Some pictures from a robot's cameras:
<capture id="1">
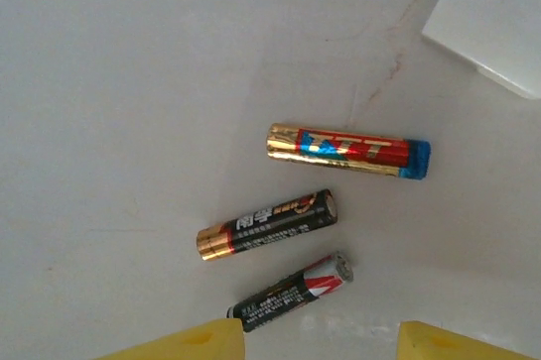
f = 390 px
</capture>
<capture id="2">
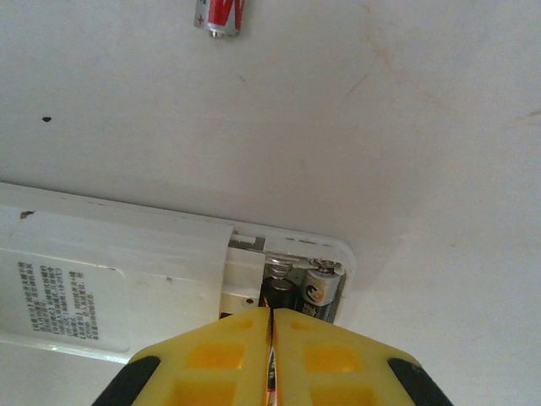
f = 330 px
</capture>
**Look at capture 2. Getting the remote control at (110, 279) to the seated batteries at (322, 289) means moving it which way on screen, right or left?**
right

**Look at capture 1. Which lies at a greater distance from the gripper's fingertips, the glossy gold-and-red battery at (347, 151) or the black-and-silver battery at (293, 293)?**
glossy gold-and-red battery

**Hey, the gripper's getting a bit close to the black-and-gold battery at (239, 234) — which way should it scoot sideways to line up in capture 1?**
left

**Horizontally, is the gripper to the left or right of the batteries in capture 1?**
right

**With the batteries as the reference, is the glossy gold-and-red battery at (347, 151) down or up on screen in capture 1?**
up

